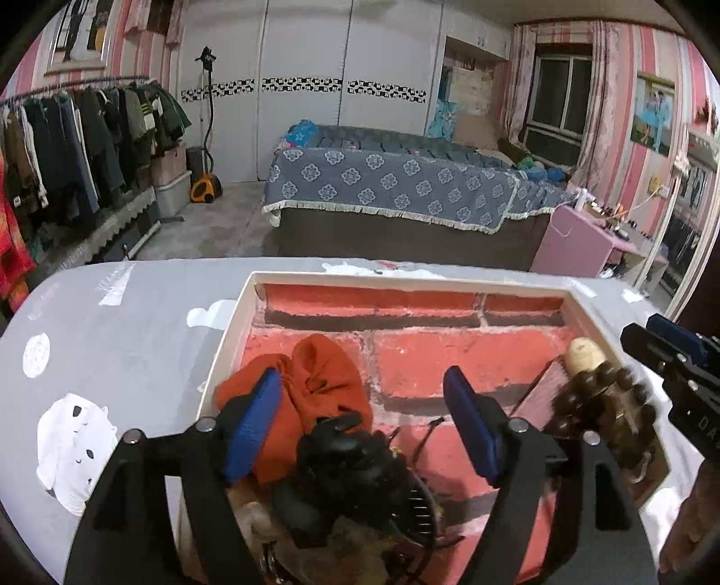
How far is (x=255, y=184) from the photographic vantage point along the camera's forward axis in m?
2.879

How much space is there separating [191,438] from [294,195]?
4.076ft

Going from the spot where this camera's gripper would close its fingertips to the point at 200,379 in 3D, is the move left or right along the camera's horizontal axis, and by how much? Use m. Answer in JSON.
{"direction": "left", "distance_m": 0.115}

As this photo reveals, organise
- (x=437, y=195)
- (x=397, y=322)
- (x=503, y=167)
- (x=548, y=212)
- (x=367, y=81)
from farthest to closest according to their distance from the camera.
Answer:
(x=367, y=81), (x=503, y=167), (x=548, y=212), (x=437, y=195), (x=397, y=322)

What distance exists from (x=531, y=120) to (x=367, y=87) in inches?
79.24

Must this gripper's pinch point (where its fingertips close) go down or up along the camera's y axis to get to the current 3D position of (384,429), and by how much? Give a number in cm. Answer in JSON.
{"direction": "down", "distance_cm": 4.8}

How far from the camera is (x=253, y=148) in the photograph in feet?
8.826

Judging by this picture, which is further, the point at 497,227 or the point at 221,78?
the point at 221,78

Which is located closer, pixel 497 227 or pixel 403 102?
pixel 497 227

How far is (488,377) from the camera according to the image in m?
0.195

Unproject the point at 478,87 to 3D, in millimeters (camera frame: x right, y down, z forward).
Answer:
(1498, -2638, 2529)

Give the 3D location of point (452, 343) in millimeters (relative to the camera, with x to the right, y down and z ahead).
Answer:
(78, 40, 222)

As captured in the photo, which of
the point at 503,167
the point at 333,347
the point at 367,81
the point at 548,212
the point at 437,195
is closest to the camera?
the point at 333,347

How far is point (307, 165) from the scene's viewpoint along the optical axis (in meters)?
1.109

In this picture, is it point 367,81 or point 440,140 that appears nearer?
point 367,81

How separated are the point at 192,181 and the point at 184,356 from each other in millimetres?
3052

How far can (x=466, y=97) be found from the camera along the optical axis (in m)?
2.625

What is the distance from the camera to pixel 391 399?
0.176 m

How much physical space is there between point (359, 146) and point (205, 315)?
8.037 ft

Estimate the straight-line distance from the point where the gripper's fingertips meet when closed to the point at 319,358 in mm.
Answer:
38

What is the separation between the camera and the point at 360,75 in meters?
2.352

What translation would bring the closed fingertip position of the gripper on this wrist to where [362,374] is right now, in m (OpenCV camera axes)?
(0.002, 0.021, 0.059)

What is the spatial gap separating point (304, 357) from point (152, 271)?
236 mm

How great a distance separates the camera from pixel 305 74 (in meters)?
2.263

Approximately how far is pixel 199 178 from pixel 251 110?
0.968 m

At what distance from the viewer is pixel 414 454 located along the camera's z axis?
145mm

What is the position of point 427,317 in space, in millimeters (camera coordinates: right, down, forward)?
(61, 20, 244)
